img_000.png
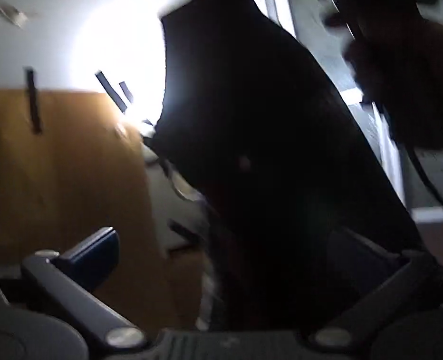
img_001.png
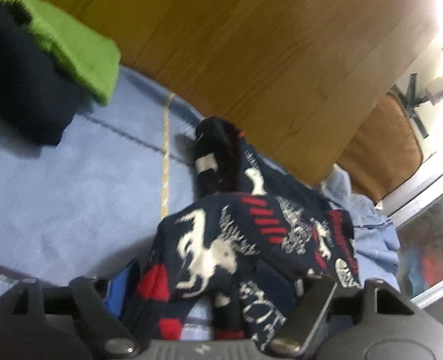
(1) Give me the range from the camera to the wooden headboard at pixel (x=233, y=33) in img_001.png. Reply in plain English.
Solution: That's 31.3 centimetres.
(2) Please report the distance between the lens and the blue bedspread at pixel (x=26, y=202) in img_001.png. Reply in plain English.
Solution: Around 14.3 centimetres.
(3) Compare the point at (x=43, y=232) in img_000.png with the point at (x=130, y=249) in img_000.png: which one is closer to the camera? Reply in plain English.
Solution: Going with the point at (x=43, y=232) in img_000.png.
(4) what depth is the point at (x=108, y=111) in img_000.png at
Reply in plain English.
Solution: Close to 68.7 centimetres.
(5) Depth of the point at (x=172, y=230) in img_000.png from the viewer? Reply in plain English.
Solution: It's roughly 73.1 centimetres from the lens.
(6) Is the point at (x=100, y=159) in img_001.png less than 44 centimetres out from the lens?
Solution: Yes
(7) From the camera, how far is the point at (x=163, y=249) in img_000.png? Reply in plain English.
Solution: Around 71.3 centimetres.
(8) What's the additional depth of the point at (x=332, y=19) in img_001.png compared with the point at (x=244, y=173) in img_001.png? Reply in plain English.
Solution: The point at (x=332, y=19) in img_001.png is 5.0 centimetres farther back.
